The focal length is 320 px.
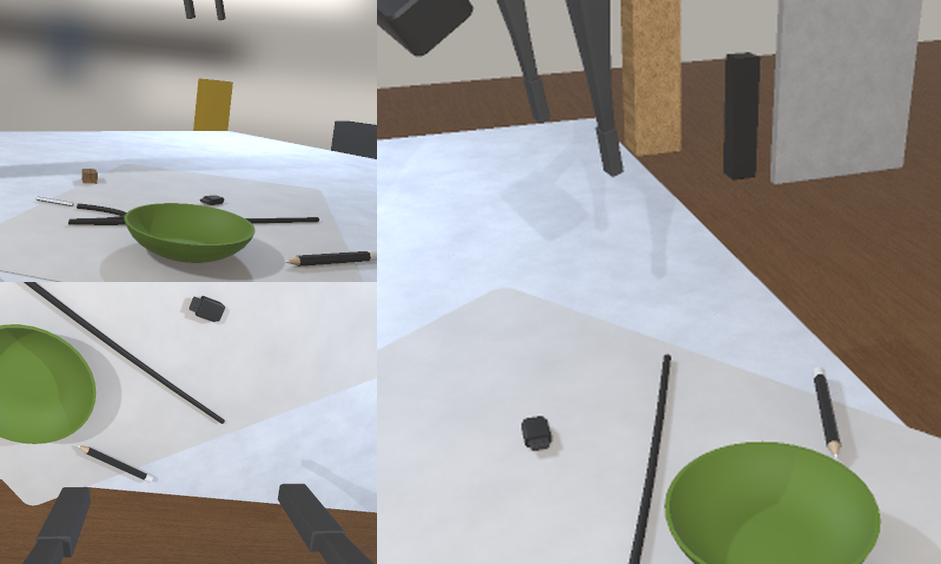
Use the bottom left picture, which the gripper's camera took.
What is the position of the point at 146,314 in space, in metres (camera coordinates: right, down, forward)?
(-0.044, -0.115, 0.330)

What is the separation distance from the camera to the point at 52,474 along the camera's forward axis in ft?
1.364

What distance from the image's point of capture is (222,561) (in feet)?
6.448

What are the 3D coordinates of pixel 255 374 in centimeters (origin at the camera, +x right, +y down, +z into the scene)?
(8.4, -6.1, 40.2)

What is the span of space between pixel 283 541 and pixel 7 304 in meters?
2.038

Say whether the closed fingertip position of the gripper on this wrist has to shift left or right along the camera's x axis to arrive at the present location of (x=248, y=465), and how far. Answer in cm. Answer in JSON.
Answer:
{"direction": "right", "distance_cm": 9.3}

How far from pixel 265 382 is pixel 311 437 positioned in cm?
13.8

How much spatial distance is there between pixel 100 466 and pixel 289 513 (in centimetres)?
35.2

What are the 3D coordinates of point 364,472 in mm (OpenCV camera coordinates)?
(303, 86, 565)

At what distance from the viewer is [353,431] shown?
50.0cm

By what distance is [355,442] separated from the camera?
0.516m

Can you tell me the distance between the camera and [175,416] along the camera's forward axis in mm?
409

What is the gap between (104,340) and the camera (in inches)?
12.89

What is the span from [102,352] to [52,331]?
0.055 metres

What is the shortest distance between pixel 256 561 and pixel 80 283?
82.51 inches

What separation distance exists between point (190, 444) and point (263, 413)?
4.29 inches

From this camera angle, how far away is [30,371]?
0.330 metres

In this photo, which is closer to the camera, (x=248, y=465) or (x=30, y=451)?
(x=30, y=451)

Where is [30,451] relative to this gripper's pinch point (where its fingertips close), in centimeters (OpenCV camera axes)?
(-19.9, 1.0, 26.9)

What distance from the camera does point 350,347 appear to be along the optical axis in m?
0.412

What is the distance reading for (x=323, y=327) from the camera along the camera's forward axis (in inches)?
15.24
